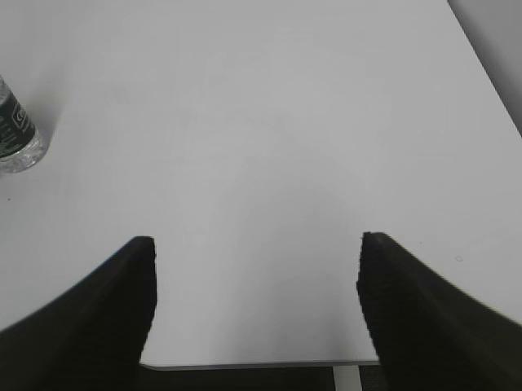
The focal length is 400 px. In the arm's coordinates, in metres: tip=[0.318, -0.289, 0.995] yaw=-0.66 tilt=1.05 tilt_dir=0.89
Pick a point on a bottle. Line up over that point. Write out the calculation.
Bottle: at (24, 147)
Where the gripper would land: (244, 387)
Error right in the image ≈ -0.216 m
Error up in the image ≈ 0.211 m
Image right, in the arm's axes = (cos(yaw), sin(yaw)) = (cos(-0.66), sin(-0.66)) = (0.790, -0.613)
Image up, in the arm's axes = (-sin(yaw), cos(yaw)) = (0.613, 0.790)
Move = error right * image right + error up * image up = -0.216 * (0.790, -0.613) + 0.211 * (0.613, 0.790) = (-0.041, 0.299) m
Target = tip + move = (0.318, -0.289) + (-0.041, 0.299) = (0.277, 0.010) m
Distance to move = sqrt((-0.041)^2 + 0.299^2) = 0.302 m
Already lined up (within 0.02 m)? 0.302 >= 0.02, so no
